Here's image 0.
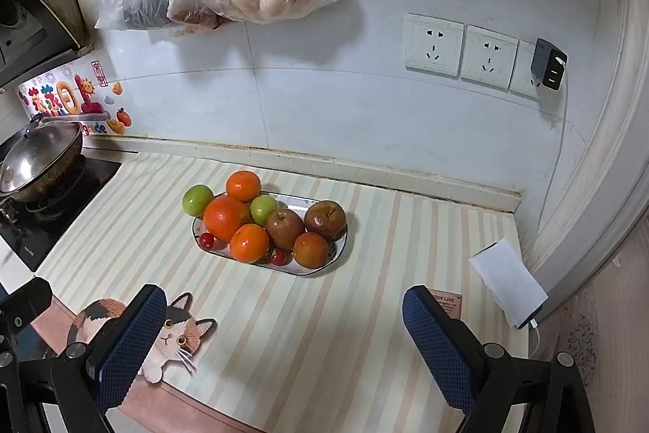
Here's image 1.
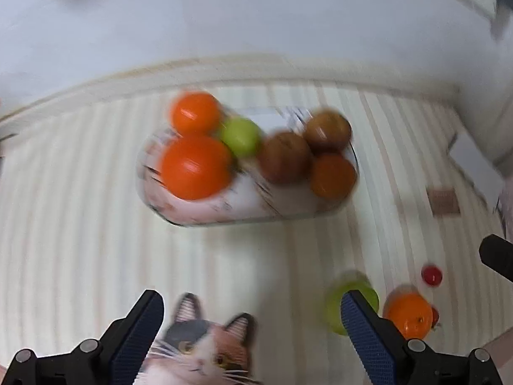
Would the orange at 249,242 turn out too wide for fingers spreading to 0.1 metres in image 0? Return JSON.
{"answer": false}
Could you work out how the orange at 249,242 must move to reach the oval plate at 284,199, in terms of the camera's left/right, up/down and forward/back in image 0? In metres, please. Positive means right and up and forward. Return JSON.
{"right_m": 0.051, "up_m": 0.065, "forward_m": 0.121}
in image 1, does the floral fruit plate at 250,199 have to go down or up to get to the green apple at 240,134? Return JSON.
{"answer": "up"}
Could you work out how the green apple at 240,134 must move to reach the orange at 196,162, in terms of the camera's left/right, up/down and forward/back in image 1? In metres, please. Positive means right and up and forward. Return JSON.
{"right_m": -0.043, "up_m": -0.039, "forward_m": -0.029}
